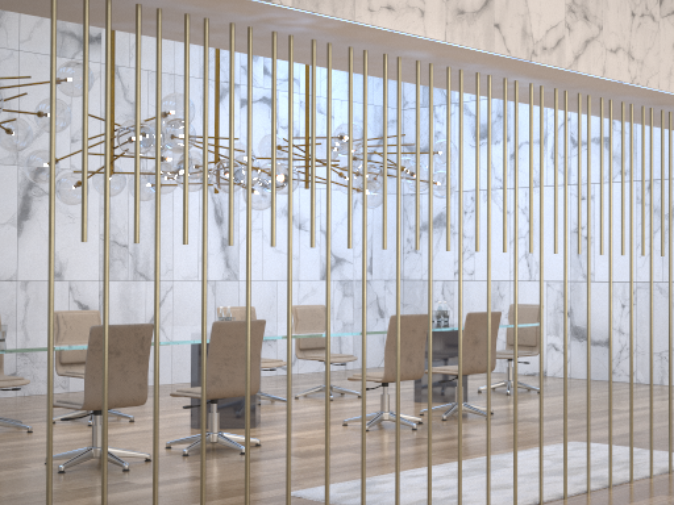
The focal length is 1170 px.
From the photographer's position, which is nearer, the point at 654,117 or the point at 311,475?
the point at 311,475

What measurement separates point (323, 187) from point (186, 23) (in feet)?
36.0

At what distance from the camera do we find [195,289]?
14.6 m

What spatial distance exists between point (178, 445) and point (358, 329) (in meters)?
2.16

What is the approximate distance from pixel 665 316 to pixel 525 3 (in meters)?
8.41

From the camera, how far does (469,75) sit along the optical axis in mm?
6746

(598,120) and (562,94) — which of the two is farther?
(598,120)

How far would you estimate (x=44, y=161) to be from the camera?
31.8 ft

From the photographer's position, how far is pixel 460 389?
245 inches

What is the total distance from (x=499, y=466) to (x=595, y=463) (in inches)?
27.8

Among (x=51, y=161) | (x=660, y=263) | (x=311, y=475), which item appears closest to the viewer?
(x=51, y=161)

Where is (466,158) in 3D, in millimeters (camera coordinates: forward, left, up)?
(16190, -1808, 1314)

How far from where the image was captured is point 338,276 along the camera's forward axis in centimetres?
1620

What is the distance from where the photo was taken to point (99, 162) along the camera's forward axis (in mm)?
13674

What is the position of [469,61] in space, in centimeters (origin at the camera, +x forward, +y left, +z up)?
(629, -72, 104)

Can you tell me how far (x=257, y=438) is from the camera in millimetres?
9587

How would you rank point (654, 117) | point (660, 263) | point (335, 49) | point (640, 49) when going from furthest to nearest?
point (660, 263) → point (654, 117) → point (640, 49) → point (335, 49)

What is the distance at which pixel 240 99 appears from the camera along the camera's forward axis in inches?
593

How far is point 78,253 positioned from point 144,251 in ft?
2.83

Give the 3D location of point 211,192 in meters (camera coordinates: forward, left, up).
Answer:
(14.74, 1.55, 0.75)

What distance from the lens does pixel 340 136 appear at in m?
10.5

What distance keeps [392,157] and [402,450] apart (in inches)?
338

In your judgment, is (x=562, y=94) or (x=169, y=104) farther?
(x=169, y=104)
